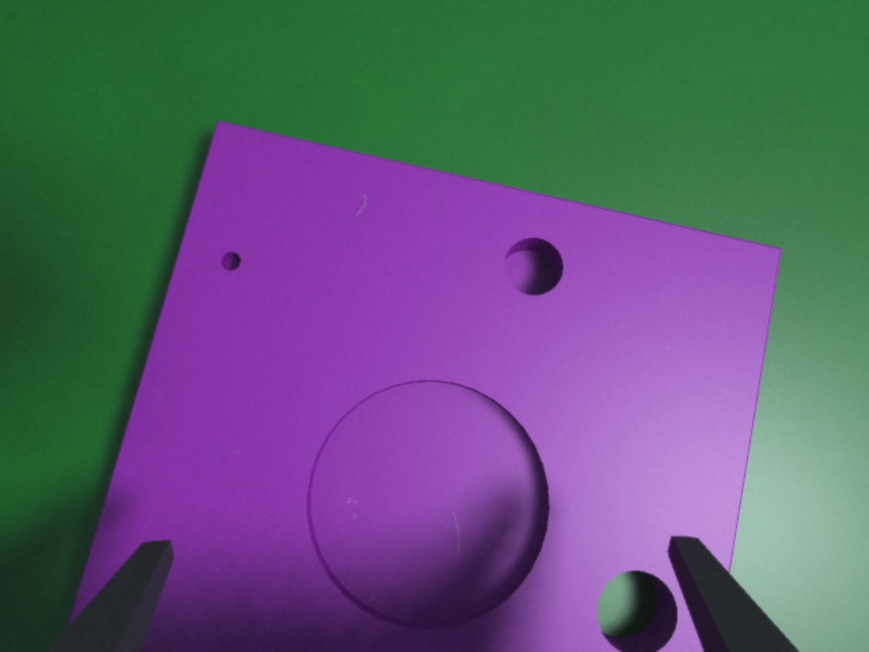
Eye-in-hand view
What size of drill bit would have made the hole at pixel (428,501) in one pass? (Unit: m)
0.050
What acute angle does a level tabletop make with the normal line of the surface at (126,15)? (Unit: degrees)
90
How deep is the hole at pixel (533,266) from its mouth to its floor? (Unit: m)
0.011
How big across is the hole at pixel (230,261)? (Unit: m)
0.004
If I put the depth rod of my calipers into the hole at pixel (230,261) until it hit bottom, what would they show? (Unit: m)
0.006
